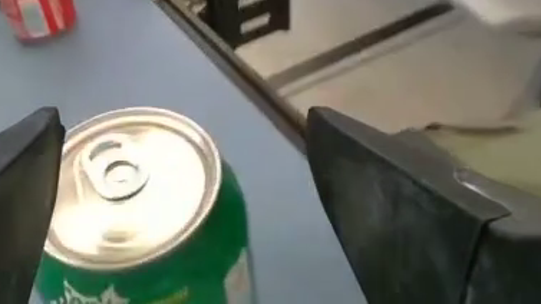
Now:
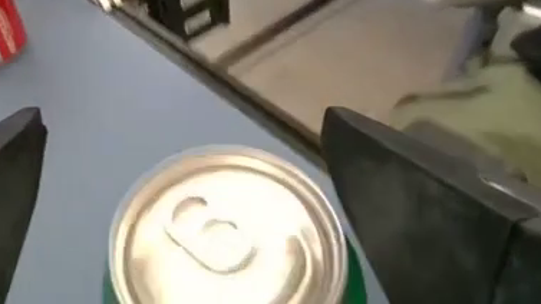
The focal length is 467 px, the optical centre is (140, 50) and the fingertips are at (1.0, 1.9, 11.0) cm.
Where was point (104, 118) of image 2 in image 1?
[127, 97]
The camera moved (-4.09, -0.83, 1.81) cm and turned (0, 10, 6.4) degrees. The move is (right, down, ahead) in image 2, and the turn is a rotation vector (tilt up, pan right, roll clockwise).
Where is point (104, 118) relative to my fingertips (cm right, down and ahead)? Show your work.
Same point in image 1: (127, 97)
Lens distortion: small
With the camera's turn undone = (127, 97) rotated by (0, -10, -6.4) degrees = (50, 104)
Disparity in x = 50 - 104 = -54 px
Pixels from centre = 50 - 140 = -90 px
Depth = (focal length * move right - pixels from centre * move ahead) / disparity = (467 * (-4.09) - (-90) * 1.81) / (-54) = (-1910.03 - (-162.9)) / (-54) = -1747.13 / (-54) = 32.4 cm
Right of the camera = (x - centre x) * depth / focal length = (104 - 140) * 32.4 / 467 = -2.5 cm
Down from the camera = (y - centre y) * depth / focal length = (118 - 50) * 32.4 / 467 = 4.7 cm
From the fingertips = (right, down, depth) - fingertips = (-2.5, 4.7, 32.4) - (1.0, 1.9, 11.0) = (-3.5, 2.8, 21.4) cm
If I closed now, would that point be between the fingertips? no
